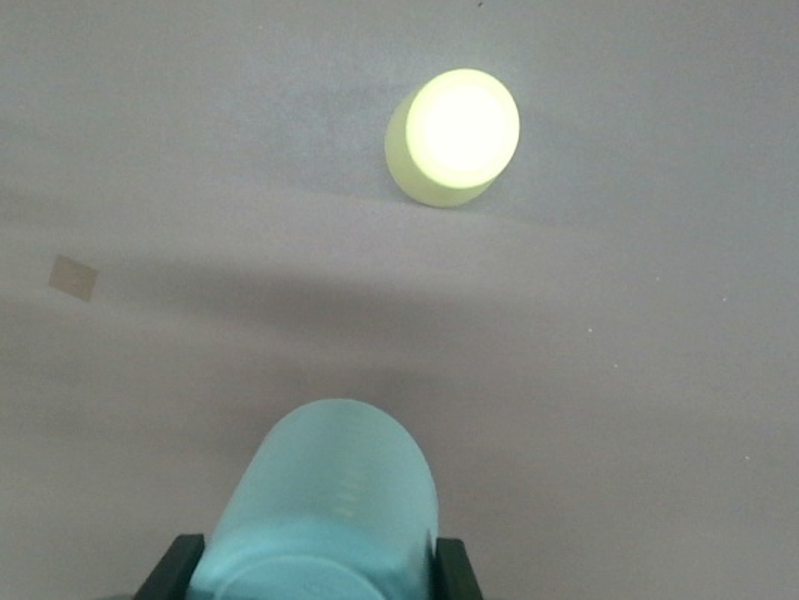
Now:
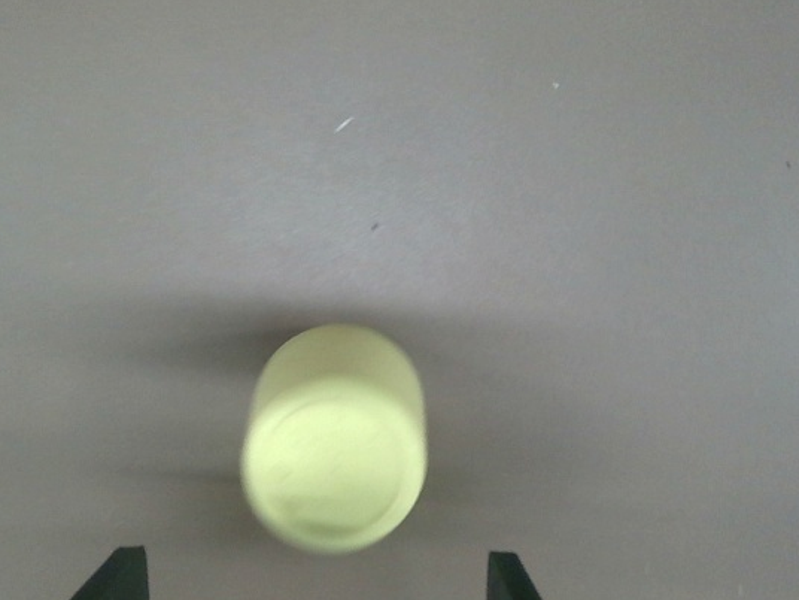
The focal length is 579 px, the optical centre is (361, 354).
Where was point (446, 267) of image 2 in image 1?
[525, 38]
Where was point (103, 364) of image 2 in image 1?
[275, 105]
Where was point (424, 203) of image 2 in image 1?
out of view
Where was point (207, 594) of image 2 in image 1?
[338, 282]
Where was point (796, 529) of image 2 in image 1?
[768, 254]
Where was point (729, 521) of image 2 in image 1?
[719, 246]
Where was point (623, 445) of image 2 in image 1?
[645, 183]
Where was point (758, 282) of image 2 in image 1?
[760, 57]
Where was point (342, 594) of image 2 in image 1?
[433, 287]
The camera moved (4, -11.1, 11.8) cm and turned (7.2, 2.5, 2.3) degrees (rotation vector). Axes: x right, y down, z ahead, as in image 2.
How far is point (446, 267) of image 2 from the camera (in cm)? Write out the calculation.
In image 1: (525, 38)
Lens distortion: small
With the camera's turn undone = (525, 38) rotated by (-7.2, -2.5, -2.3) degrees = (479, 124)
Shift in y = 124 - 267 = -143 px
Pixels from centre = 124 - 354 = -230 px
Depth = (focal length * move down - pixels from centre * move ahead) / shift = (579 * (-11.1) - (-230) * 11.8) / (-143) = (-6426.9 - (-2714)) / (-143) = -3712.9 / (-143) = 26.0 cm
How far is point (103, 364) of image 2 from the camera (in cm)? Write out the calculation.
In image 1: (275, 105)
Lens distortion: small
With the camera's turn undone = (275, 105) rotated by (-7.2, -2.5, -2.3) degrees = (245, 190)
Shift in y = 190 - 364 = -174 px
Pixels from centre = 190 - 354 = -164 px
Depth = (focal length * move down - pixels from centre * move ahead) / shift = (579 * (-11.1) - (-164) * 11.8) / (-174) = (-6426.9 - (-1935.2)) / (-174) = -4491.7 / (-174) = 25.8 cm
